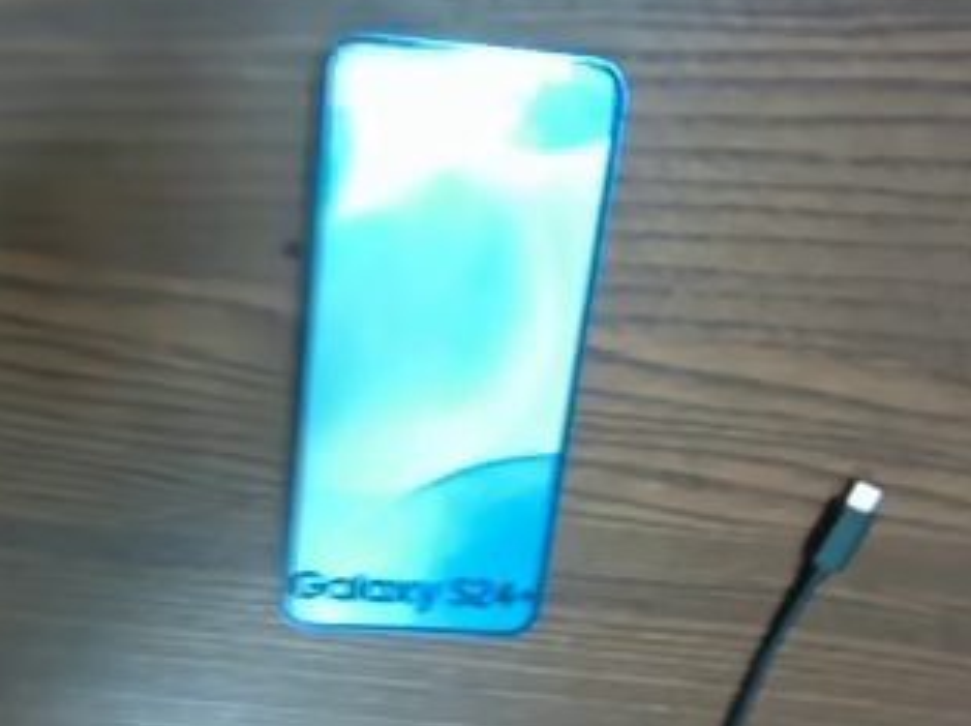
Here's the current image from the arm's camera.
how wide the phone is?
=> about 74 mm
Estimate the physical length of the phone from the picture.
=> about 156 mm
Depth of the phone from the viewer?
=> about 250 mm
